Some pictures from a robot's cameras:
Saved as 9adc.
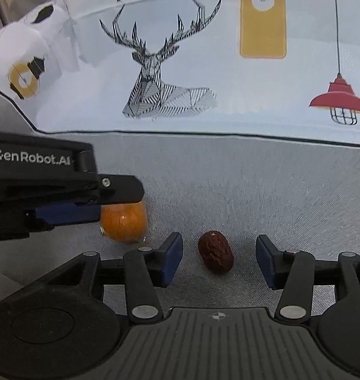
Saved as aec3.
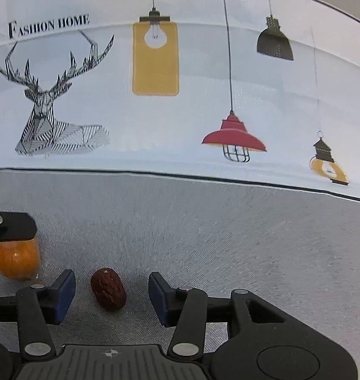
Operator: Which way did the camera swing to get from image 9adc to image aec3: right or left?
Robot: right
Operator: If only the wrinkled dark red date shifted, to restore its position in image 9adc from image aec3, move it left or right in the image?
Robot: right
